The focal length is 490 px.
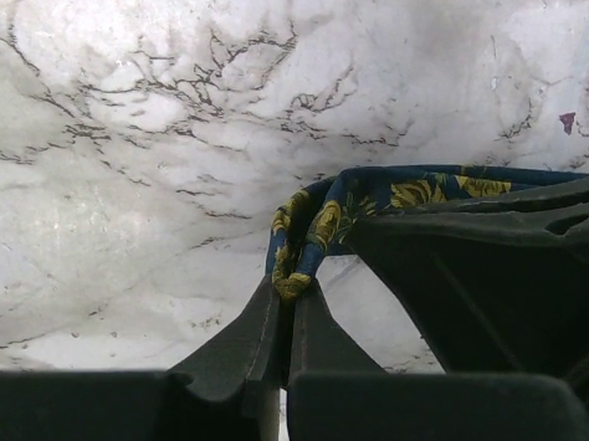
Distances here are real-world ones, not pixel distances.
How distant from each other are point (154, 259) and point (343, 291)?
0.078 meters

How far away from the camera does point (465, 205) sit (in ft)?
0.480

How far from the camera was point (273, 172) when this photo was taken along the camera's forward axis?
19.0 centimetres

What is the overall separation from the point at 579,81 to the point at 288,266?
152mm

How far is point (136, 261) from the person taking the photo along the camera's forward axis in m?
0.191

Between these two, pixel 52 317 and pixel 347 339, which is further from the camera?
pixel 52 317

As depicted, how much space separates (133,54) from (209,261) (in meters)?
0.081

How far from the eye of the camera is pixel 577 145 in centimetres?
20.5

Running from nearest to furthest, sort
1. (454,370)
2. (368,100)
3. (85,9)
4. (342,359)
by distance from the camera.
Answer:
(342,359) → (454,370) → (85,9) → (368,100)

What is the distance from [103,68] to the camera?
0.172 m

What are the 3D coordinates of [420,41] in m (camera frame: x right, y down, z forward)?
(0.048, -0.068, 0.184)

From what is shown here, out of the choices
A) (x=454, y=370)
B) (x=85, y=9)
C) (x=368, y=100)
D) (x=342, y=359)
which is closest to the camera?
(x=342, y=359)

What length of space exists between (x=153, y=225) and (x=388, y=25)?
11.7cm

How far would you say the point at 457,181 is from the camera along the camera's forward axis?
0.185 meters

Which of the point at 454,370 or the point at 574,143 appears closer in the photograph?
the point at 454,370

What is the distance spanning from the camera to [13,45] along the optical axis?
0.167 metres

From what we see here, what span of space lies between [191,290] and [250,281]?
0.024 meters

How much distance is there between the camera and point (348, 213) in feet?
0.546

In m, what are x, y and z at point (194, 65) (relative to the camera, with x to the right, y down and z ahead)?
(-0.036, -0.055, 0.176)

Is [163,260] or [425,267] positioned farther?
[163,260]

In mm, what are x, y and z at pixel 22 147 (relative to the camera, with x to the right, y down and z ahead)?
(-96, -26, 175)

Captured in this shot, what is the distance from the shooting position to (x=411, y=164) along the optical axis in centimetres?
19.6

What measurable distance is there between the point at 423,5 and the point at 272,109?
69 millimetres
